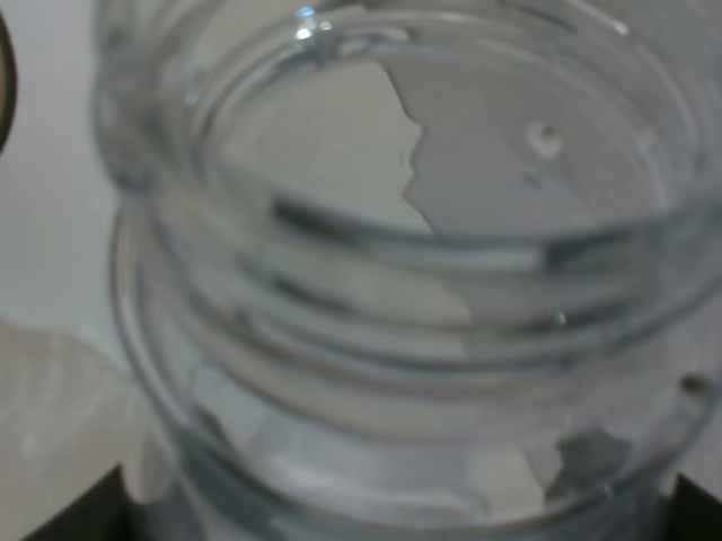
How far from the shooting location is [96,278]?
221 mm

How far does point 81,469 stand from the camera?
0.686 feet

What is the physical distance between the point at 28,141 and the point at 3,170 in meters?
0.012

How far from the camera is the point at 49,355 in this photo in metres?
0.209

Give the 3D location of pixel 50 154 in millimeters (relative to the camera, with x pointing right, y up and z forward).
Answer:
(-100, 37, 222)

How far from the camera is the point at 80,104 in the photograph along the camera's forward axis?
23.1cm

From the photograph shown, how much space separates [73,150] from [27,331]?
61 mm

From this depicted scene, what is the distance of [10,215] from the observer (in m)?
0.212

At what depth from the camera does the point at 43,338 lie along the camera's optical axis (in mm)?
209

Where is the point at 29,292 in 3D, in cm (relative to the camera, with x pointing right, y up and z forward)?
(-10.1, -0.6, 21.0)

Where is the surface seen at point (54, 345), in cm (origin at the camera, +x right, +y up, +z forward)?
(-9.4, -2.2, 21.0)

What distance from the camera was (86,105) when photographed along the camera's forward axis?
0.232 m

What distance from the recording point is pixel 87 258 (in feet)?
0.725

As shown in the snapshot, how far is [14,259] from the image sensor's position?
21.1cm
